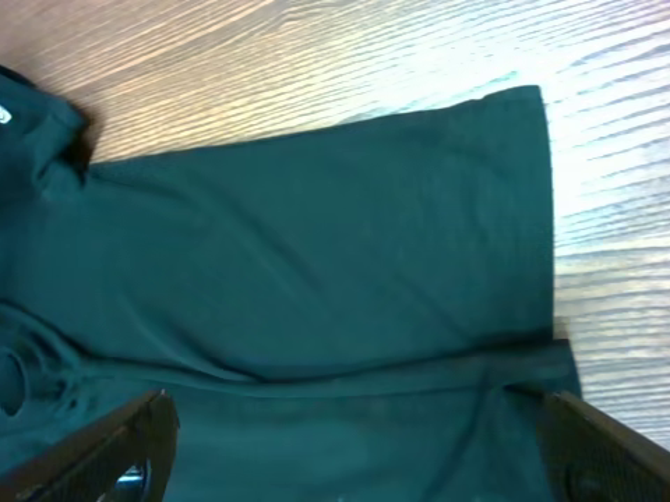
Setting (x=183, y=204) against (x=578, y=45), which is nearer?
(x=578, y=45)

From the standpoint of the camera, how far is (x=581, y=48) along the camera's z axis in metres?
0.267

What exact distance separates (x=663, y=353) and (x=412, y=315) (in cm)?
15.2

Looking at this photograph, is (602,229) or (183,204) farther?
(183,204)

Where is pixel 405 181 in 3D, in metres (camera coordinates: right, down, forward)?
(0.049, -0.047, 0.309)

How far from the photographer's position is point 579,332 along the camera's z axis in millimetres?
273

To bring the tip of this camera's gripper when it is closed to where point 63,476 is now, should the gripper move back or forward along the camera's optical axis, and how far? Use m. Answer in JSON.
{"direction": "back", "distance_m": 0.033}

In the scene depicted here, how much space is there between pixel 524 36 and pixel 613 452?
0.921 ft

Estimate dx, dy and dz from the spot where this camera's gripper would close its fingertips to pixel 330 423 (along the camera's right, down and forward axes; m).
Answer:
(-0.008, 0.093, 0.240)

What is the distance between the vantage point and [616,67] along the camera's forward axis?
26.1 cm

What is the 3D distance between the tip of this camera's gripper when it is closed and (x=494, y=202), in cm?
22.8

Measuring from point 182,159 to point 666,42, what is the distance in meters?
0.344

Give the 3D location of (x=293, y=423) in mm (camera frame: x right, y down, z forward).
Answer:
(-31, 131, 346)

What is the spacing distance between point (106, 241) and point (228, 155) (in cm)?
14.3

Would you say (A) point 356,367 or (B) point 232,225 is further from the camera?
(B) point 232,225

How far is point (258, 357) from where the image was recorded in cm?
35.4

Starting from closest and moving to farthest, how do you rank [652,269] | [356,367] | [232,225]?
[652,269] → [356,367] → [232,225]

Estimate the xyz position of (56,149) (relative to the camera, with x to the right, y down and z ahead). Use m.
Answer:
(-0.243, -0.089, 0.405)

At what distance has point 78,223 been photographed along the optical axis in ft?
1.375

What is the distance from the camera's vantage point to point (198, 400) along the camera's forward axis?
1.242 feet

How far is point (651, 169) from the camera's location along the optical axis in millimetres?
256

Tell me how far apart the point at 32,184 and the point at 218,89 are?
0.201 metres

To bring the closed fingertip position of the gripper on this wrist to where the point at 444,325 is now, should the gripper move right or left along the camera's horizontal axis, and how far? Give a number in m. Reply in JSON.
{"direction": "right", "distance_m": 0.070}

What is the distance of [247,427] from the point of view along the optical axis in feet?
1.187

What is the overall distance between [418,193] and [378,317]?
0.297ft

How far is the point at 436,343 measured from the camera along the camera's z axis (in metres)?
0.305

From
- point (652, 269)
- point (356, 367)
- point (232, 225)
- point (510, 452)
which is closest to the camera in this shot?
point (652, 269)
